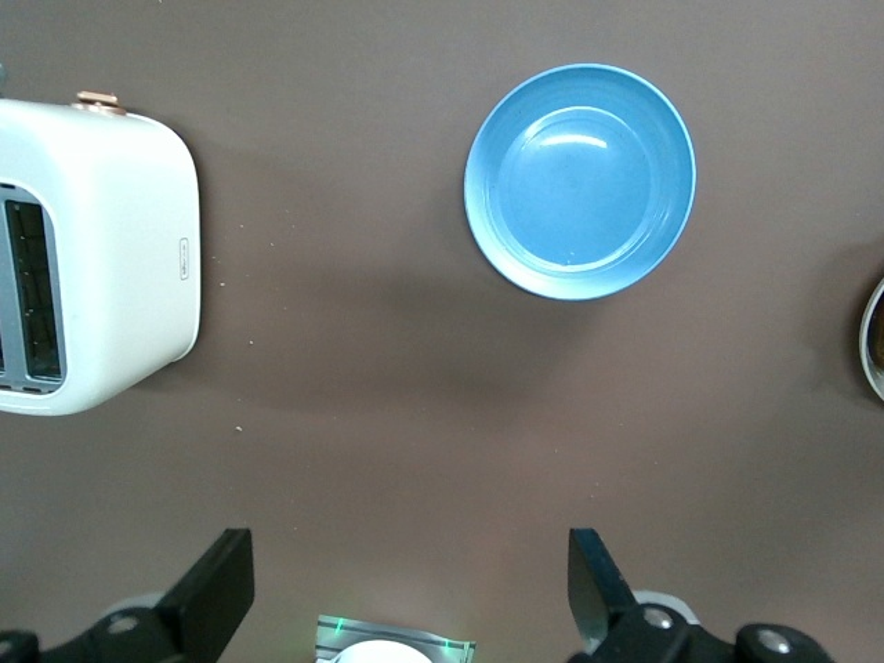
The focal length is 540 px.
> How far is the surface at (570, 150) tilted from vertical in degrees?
89°
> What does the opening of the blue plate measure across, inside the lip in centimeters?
18 cm
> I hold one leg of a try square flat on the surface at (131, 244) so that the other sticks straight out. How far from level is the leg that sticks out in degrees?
1°
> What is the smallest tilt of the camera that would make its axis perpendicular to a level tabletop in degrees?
17°
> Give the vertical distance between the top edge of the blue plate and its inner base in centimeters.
2 cm
